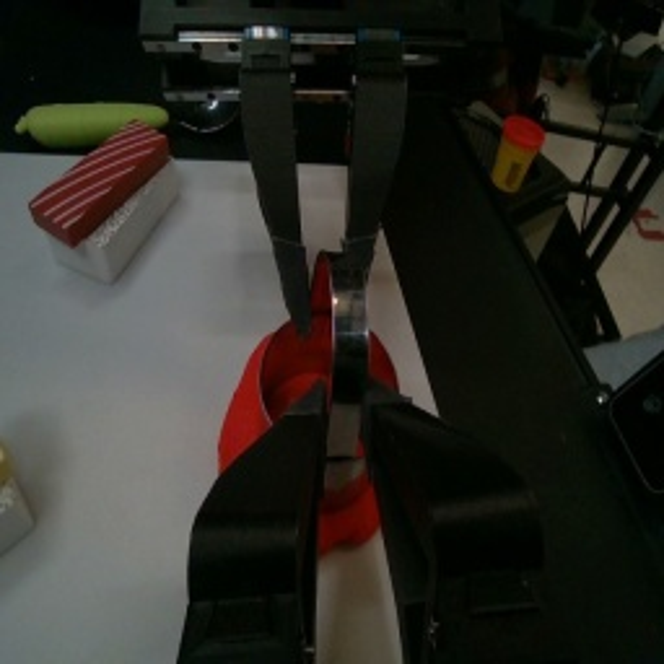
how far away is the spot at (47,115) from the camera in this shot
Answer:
Approximately 0.263 m.
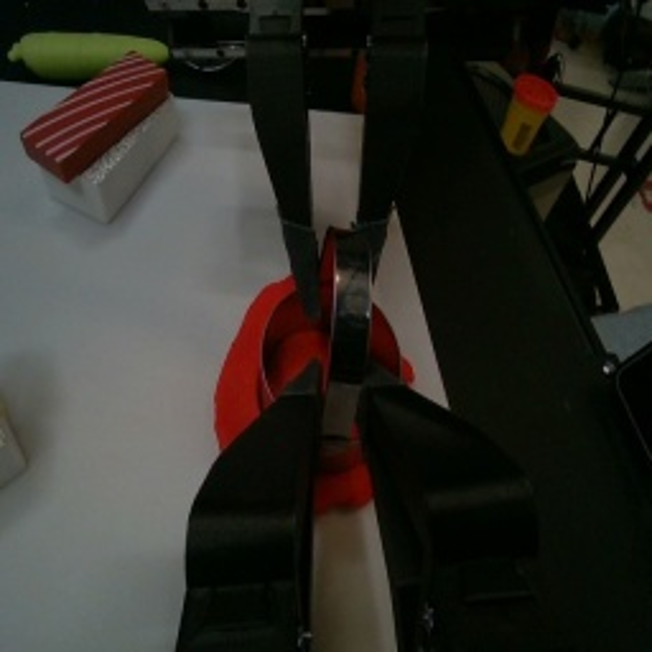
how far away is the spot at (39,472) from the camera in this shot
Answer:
Approximately 0.136 m.
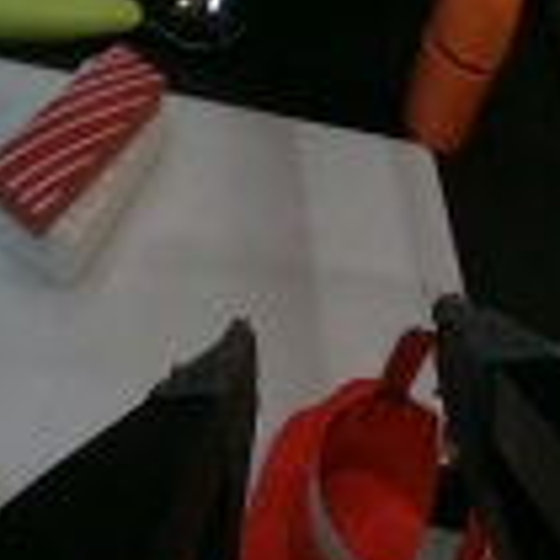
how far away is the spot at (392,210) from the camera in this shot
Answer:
Approximately 0.379 m.
